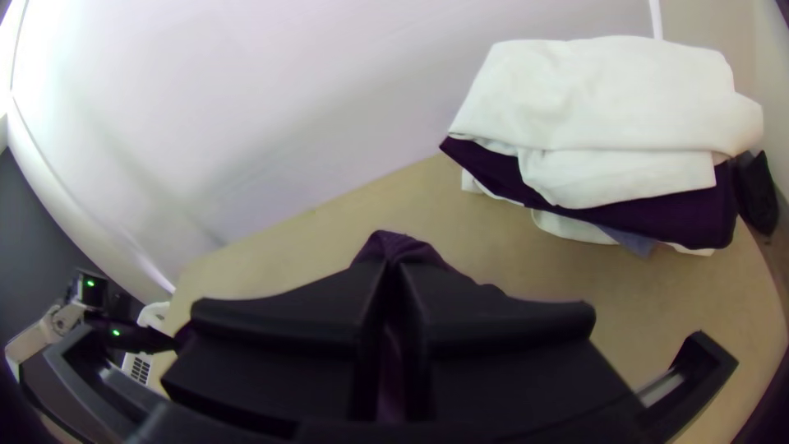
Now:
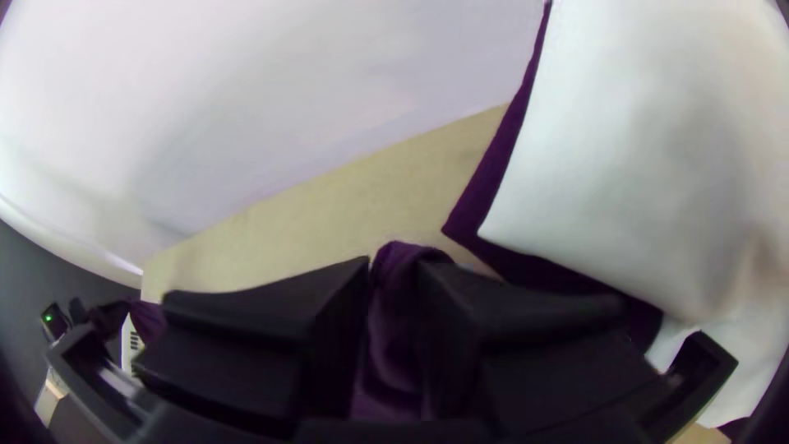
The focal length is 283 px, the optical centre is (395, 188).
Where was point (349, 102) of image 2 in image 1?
[394, 144]
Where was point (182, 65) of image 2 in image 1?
[297, 102]
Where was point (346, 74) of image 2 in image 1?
[394, 126]
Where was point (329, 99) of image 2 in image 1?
[382, 141]
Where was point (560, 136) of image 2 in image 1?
[467, 106]
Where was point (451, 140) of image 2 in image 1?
hidden
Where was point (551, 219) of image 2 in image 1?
[465, 123]
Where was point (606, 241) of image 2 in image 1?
[481, 124]
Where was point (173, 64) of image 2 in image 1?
[290, 100]
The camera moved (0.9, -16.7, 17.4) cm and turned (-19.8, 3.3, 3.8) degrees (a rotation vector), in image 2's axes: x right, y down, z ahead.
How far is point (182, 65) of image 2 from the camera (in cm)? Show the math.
Match in image 1: (297, 102)
Lens distortion: too large to triangulate
Estimated depth ≈ 22.5 cm
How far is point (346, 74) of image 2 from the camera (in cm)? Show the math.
Match in image 1: (394, 126)
Lens distortion: too large to triangulate
Estimated depth ≈ 28.2 cm
